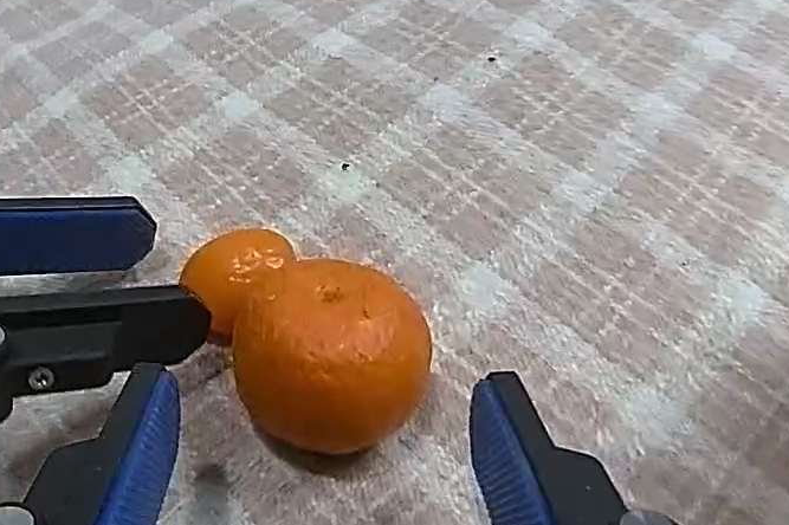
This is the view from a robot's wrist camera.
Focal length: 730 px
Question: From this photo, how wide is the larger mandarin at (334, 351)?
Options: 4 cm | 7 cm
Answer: 4 cm

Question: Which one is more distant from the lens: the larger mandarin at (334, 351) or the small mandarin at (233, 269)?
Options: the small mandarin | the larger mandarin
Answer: the small mandarin

